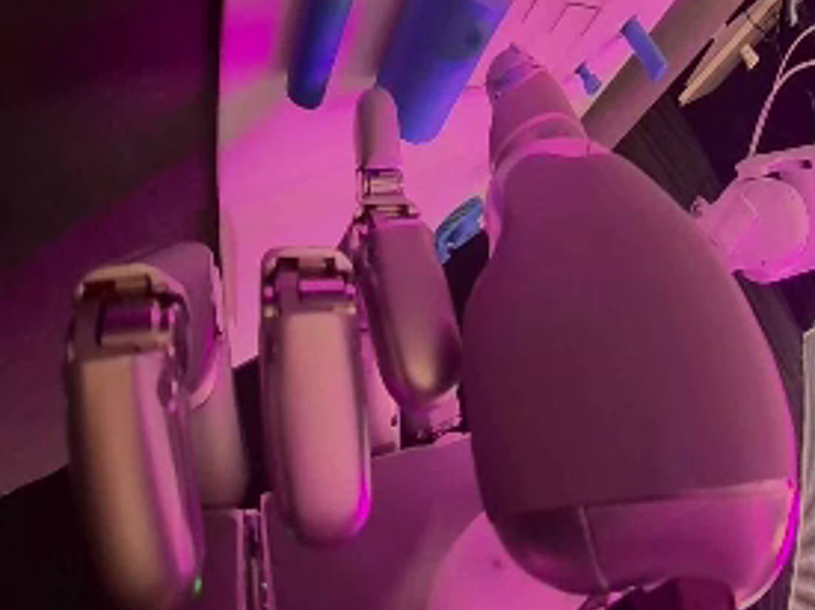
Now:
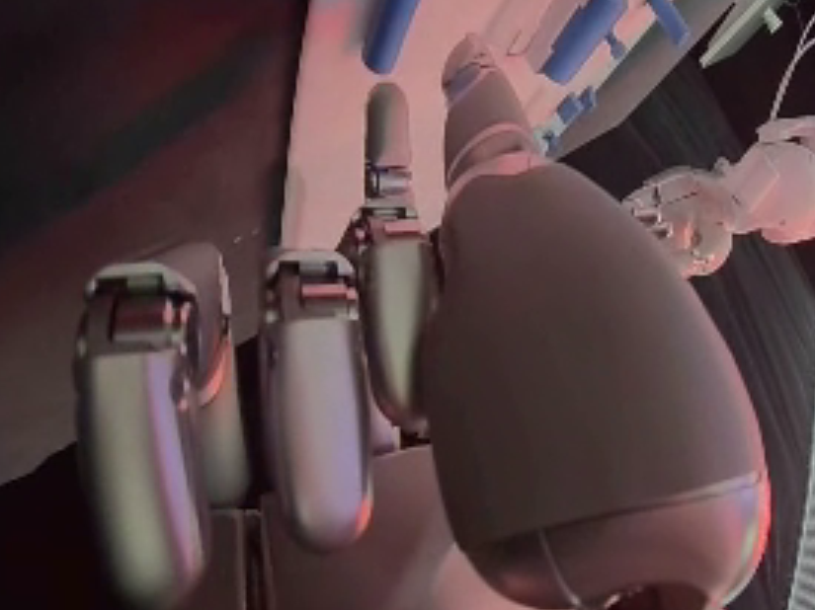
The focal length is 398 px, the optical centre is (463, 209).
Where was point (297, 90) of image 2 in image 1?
[219, 123]
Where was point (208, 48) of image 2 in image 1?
[112, 74]
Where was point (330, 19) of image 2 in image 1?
[248, 43]
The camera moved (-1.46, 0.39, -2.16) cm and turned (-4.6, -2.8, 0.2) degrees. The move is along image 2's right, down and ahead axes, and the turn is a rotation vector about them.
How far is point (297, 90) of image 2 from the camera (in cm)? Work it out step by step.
In image 1: (219, 123)
Lens distortion: too large to triangulate
Estimated depth ≈ 14.8 cm
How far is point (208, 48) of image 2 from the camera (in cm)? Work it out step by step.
In image 1: (112, 74)
Lens distortion: too large to triangulate
Estimated depth ≈ 10.8 cm
